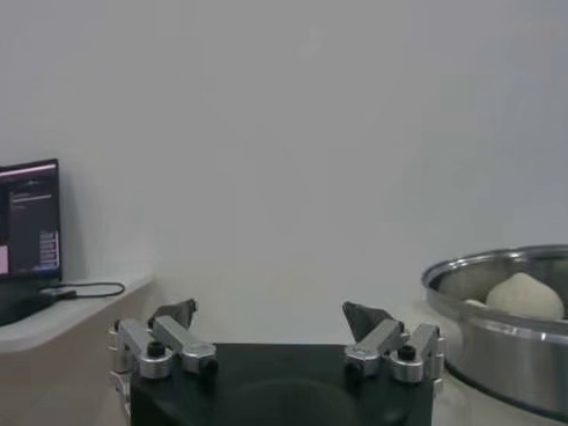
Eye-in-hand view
**Question:** What's the spatial distance between the surface at (x=314, y=323) and the surface at (x=58, y=102)?
**Answer:** 72.1 cm

**Question:** What's the spatial distance between the surface at (x=340, y=317) and the surface at (x=324, y=123)?
**Answer:** 36.8 cm

**Question:** What's the spatial distance between the surface at (x=190, y=124) and the surface at (x=166, y=229)?
**Answer:** 22.0 cm

**Question:** distance from camera to the surface at (x=58, y=102)?
**Answer:** 80.2 cm

